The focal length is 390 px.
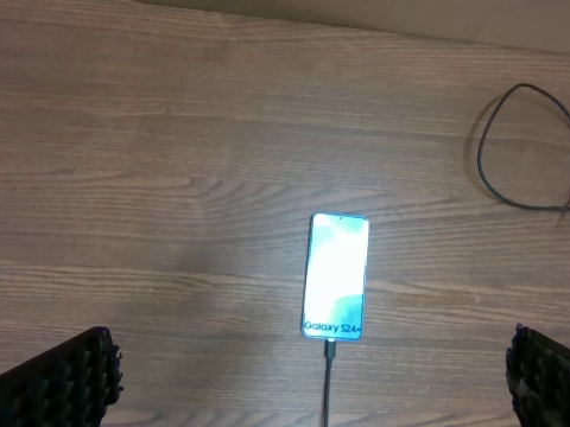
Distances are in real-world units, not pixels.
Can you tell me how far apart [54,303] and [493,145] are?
24.55 inches

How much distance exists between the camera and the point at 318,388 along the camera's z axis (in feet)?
1.54

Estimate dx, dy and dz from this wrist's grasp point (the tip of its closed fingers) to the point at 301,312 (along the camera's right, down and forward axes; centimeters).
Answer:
(1.7, 9.1, 39.0)

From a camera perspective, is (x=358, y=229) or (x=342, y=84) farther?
(x=342, y=84)

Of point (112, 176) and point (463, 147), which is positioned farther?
point (463, 147)

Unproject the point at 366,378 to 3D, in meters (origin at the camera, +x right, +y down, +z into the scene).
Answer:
(0.102, 0.206, 0.475)

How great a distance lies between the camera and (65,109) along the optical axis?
0.52 meters

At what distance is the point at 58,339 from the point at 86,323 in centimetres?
3.4

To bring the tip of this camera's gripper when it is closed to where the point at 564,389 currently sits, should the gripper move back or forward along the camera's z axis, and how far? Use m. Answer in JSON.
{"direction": "back", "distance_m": 0.022}

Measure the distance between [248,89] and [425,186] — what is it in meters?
0.28

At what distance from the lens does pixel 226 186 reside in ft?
1.67

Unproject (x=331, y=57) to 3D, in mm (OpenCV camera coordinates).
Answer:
(69, -229, 563)

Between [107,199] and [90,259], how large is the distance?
0.08m

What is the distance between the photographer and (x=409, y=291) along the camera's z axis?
19.75 inches

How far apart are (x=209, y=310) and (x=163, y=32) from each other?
0.39 meters

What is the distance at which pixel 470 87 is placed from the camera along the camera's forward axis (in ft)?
1.88

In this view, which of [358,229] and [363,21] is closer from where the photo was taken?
[358,229]

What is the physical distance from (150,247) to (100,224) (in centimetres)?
6.8

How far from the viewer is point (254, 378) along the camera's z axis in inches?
18.33

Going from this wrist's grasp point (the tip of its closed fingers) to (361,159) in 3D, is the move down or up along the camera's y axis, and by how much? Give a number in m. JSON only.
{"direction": "up", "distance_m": 0.109}

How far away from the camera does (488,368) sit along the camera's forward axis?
19.24 inches

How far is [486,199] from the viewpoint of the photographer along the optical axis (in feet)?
1.76

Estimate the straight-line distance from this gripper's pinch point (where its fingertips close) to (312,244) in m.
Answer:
0.40

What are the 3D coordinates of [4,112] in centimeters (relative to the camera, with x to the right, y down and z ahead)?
(-35.9, -13.0, 50.8)

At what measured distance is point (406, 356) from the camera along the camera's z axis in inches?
19.06
